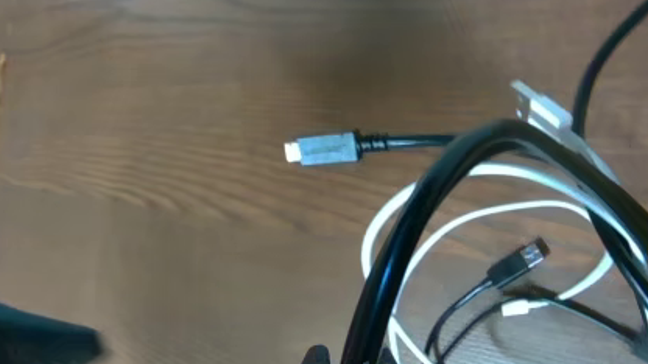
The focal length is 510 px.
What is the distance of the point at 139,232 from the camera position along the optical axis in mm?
600

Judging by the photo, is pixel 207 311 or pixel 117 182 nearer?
pixel 207 311

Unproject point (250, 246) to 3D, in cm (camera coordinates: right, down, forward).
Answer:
(-7.2, 6.4, 49.2)

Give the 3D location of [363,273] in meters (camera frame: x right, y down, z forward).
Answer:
(0.033, 0.075, 0.409)

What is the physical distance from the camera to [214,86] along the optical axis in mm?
552

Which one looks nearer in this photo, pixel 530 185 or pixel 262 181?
pixel 530 185

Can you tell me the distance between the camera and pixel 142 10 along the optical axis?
650 millimetres

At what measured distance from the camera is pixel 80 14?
0.74 m

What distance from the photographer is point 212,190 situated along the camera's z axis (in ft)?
1.75

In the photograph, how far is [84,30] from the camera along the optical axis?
73.2 cm

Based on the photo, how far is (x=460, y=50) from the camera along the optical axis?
39.1 centimetres

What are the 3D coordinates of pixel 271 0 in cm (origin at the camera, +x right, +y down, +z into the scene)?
(-5.2, -18.0, 51.7)

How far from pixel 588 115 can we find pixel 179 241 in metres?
0.41

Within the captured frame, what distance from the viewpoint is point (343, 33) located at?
0.46 metres

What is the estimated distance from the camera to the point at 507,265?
13.58 inches

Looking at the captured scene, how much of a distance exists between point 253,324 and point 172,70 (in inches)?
12.28

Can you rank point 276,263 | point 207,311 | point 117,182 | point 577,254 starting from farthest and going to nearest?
1. point 117,182
2. point 207,311
3. point 276,263
4. point 577,254

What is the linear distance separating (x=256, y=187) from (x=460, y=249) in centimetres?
21.5

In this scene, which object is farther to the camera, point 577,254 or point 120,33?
point 120,33

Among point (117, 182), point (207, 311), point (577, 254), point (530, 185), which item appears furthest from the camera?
point (117, 182)

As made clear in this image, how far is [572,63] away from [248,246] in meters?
0.32

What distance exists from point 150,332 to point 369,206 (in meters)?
0.32

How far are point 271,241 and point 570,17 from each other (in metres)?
0.30
